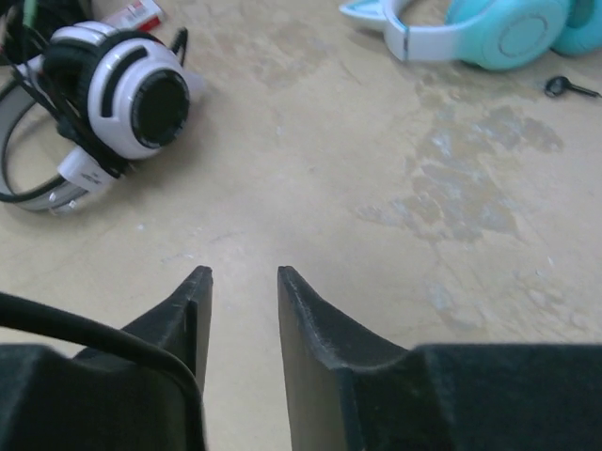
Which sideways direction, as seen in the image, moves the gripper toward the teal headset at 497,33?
right

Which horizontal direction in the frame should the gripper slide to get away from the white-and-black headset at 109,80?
right

